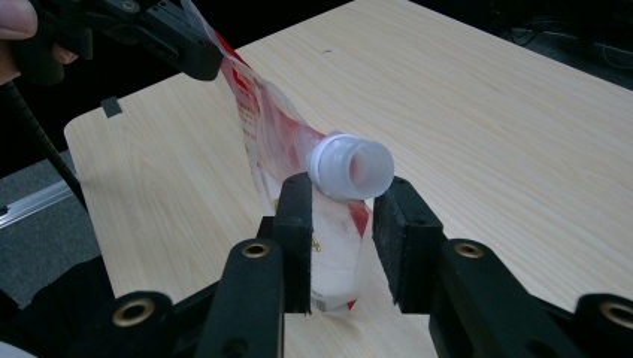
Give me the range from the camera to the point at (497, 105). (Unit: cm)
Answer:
39.9 cm
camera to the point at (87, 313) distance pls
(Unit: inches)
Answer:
13.3 in
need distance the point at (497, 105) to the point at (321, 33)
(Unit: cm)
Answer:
29.9 cm
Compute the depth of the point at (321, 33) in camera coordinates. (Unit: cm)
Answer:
54.1 cm
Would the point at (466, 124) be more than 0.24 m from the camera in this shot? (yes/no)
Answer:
yes
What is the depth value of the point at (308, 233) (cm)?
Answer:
7.3 cm
